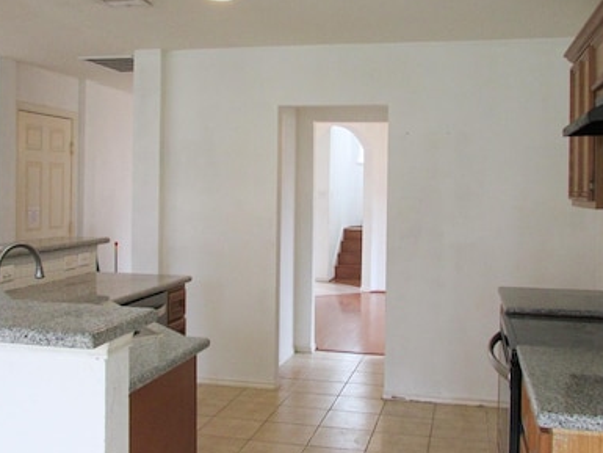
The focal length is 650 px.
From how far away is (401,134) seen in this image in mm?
4447

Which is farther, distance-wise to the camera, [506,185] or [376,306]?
[376,306]

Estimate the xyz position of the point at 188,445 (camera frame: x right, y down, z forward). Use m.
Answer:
(-0.37, 0.73, 2.22)

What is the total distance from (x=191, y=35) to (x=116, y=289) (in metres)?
1.75

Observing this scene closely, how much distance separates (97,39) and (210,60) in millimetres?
799

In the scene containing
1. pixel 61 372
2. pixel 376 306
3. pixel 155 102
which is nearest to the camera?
pixel 61 372

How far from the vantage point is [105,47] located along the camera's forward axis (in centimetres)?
470

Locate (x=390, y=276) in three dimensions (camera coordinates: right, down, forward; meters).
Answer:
(0.62, 0.34, 4.54)

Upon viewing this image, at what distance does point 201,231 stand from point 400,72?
1.83 meters

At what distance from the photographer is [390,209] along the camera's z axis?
4.49 metres

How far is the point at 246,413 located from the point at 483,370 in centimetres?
160

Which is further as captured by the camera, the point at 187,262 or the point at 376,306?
the point at 376,306

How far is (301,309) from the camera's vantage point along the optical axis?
19.2 ft

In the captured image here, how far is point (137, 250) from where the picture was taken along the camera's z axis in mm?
4919

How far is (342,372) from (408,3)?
2.96 meters

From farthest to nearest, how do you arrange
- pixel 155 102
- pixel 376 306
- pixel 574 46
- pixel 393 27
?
pixel 376 306, pixel 155 102, pixel 393 27, pixel 574 46

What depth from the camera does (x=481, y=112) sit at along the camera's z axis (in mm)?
4331

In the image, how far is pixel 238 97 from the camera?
473 centimetres

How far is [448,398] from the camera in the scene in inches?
177

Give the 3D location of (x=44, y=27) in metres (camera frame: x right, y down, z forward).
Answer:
(-1.62, -1.25, 4.05)

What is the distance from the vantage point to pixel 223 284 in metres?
4.83

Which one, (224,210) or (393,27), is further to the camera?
(224,210)

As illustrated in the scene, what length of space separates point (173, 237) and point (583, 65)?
3.09 metres
